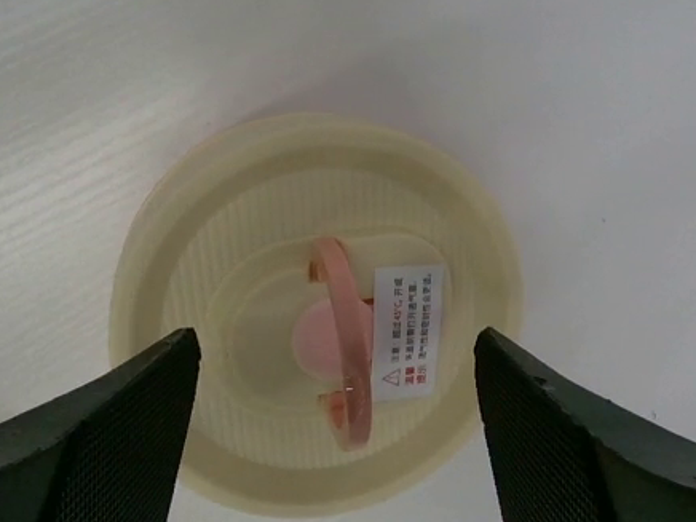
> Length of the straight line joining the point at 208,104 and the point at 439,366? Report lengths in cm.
roughly 11.6 centimeters
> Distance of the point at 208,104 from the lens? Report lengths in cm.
roughly 21.2 centimeters
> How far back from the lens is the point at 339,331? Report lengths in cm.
roughly 16.1 centimeters
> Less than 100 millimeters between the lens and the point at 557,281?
no
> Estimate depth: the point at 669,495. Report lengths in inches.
roughly 2.4 inches
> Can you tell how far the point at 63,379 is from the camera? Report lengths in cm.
roughly 22.6 centimeters
